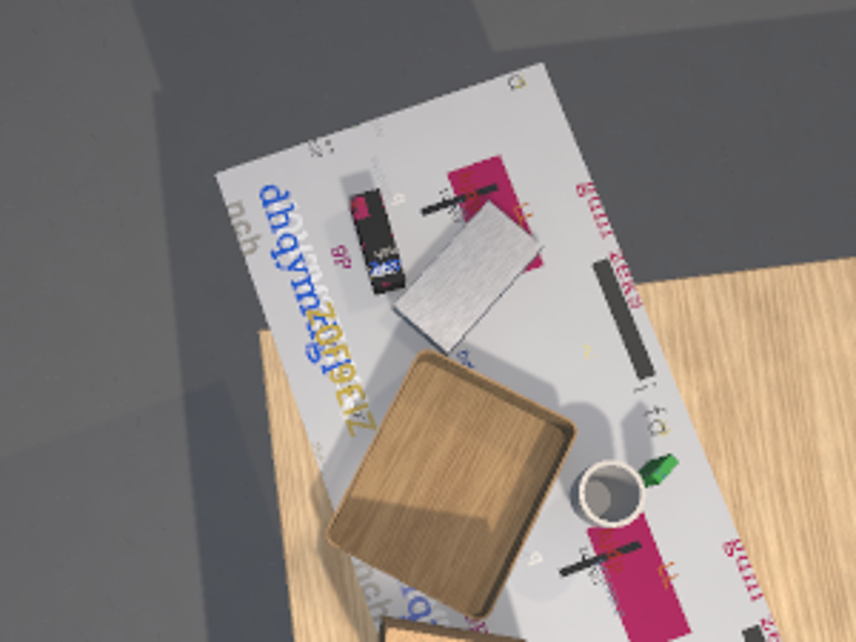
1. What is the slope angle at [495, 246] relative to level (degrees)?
0
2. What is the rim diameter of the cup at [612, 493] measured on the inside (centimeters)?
5
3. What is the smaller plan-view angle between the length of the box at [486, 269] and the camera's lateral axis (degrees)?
49
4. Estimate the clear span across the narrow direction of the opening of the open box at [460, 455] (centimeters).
15
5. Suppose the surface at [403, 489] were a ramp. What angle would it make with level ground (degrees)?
0
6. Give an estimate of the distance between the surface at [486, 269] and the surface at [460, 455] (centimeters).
17
